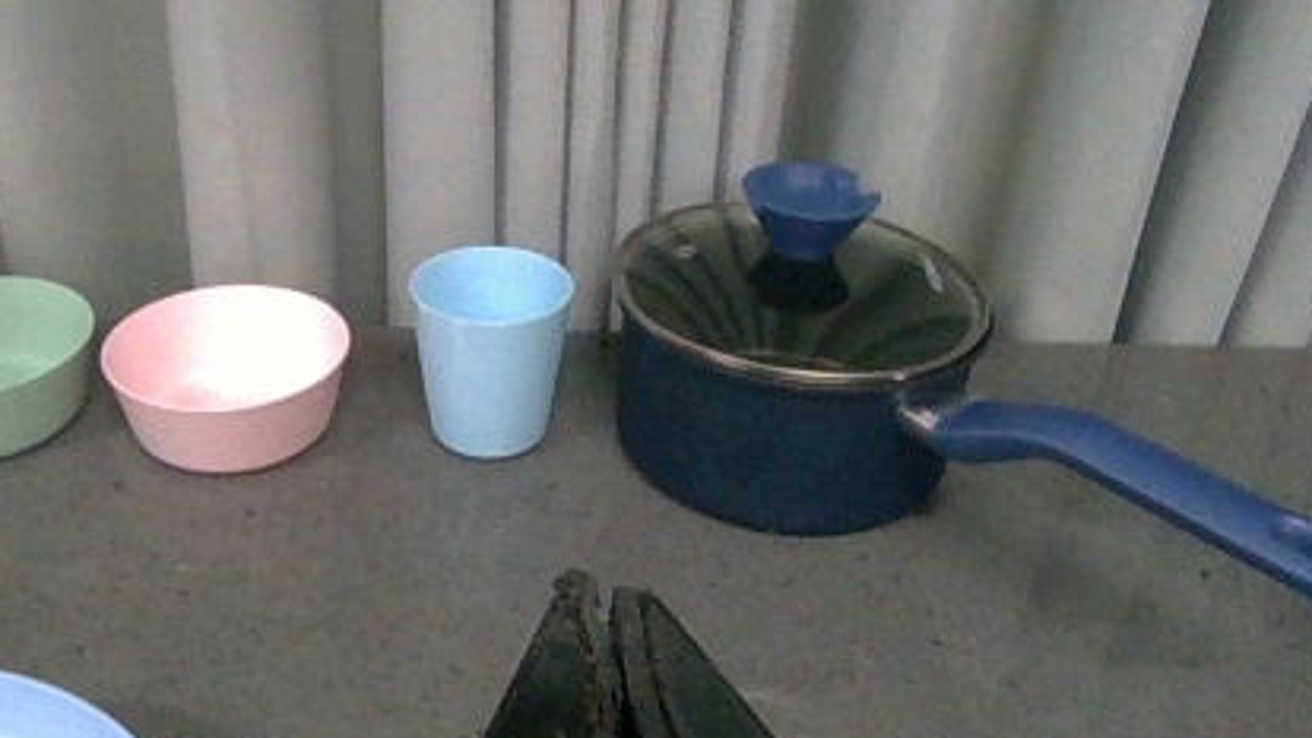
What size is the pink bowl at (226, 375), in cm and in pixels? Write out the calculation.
True size: about 11.1 cm
Opposite edges: (106, 378), (340, 378)
Apparent size = 340 - 106 = 234 px
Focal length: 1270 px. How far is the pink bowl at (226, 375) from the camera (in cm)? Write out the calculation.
Depth = focal length * true size / apparent size = 1270 * 11.1 / 234 = 60.2 cm
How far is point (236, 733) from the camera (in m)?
0.457
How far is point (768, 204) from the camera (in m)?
0.554
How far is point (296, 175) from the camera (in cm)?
67.8
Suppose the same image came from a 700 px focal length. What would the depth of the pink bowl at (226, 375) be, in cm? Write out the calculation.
Depth = focal length * true size / apparent size = 700 * 11.1 / 234 = 33.2 cm
